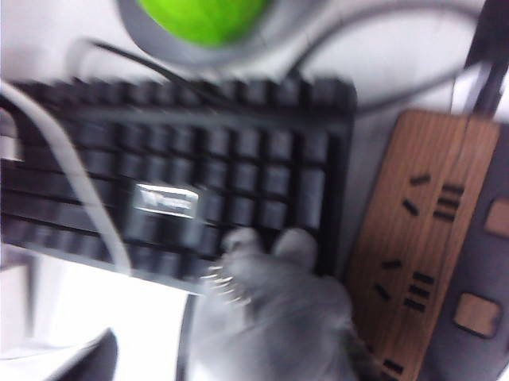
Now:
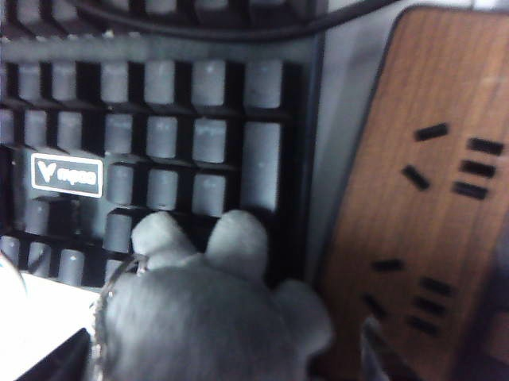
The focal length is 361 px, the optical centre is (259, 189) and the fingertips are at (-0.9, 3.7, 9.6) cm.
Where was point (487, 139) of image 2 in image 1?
[454, 186]
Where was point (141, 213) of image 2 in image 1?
[226, 227]
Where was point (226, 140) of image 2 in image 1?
[289, 180]
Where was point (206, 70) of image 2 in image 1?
[280, 138]
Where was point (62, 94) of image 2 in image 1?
[180, 147]
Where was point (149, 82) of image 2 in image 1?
[243, 143]
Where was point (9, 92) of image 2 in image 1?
[139, 143]
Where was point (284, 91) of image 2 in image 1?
[328, 152]
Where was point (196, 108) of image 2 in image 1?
[271, 160]
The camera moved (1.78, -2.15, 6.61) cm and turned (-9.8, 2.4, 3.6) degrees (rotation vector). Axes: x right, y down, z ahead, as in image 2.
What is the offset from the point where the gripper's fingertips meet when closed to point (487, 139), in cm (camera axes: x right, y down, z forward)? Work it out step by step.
In image 1: (454, 186)
Lens distortion: small
Corrected for the turn = (454, 186) rotated by (9.8, -2.4, -3.6) degrees = (436, 112)
Disparity in x = 436 - 487 = -51 px
Pixels from centre = 436 - 259 = 177 px
Depth = (focal length * move right - pixels from centre * move ahead) / disparity = (361 * 1.78 - 177 * 6.61) / (-51) = (642.58 - 1169.97) / (-51) = -527.39 / (-51) = 10.3 cm
Right of the camera = (x - centre x) * depth / focal length = (487 - 259) * 10.3 / 361 = 6.5 cm
Down from the camera = (y - centre y) * depth / focal length = (139 - 189) * 10.3 / 361 = -1.4 cm
Offset = (right, down, depth) - fingertips = (6.5, -1.4, 10.3) - (-0.9, 3.7, 9.6) = (7.4, -5.1, 0.7) cm
Between the fingers? no
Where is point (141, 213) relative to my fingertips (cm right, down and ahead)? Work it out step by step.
In image 1: (226, 227)
Lens distortion: small
Corrected for the turn = (226, 227) rotated by (9.8, -2.4, -3.6) degrees = (211, 168)
Disparity in x = 211 - 141 = 70 px
Pixels from centre = 211 - 259 = -48 px
Depth = (focal length * move right - pixels from centre * move ahead) / disparity = (361 * 1.78 - (-48) * 6.61) / 70 = (642.58 - (-317.28)) / 70 = 959.86 / 70 = 13.7 cm
Right of the camera = (x - centre x) * depth / focal length = (141 - 259) * 13.7 / 361 = -4.5 cm
Down from the camera = (y - centre y) * depth / focal length = (213 - 189) * 13.7 / 361 = 0.9 cm
Offset = (right, down, depth) - fingertips = (-4.5, 0.9, 13.7) - (-0.9, 3.7, 9.6) = (-3.6, -2.8, 4.1) cm
Between the fingers? no
